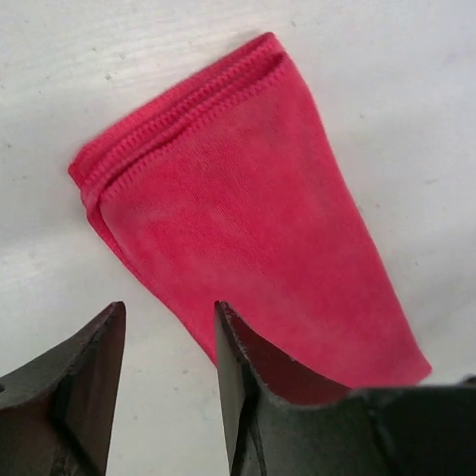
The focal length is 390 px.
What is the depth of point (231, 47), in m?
0.219
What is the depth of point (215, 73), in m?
0.217
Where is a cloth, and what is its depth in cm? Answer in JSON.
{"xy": [215, 192], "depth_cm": 23.1}
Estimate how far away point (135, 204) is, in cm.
21.4
